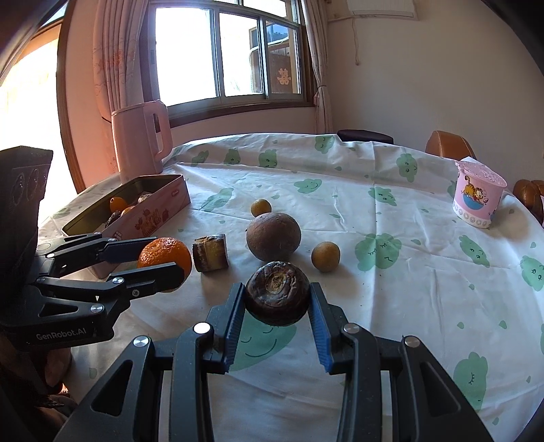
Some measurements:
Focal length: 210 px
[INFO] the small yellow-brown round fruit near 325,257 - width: 2.6cm
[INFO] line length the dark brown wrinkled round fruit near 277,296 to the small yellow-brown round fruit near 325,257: 8.1cm
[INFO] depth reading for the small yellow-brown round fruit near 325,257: 17.3cm
